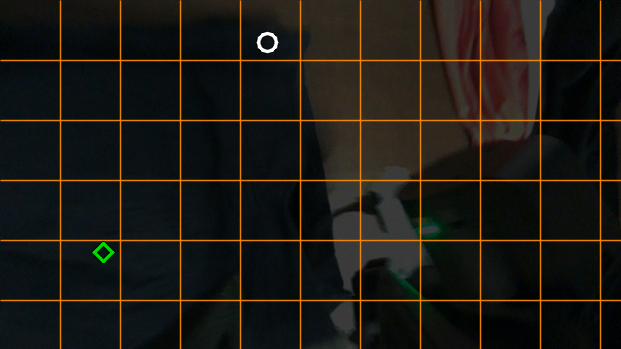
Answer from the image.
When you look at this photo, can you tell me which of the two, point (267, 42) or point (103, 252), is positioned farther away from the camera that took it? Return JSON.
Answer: {"result": "point (267, 42)"}
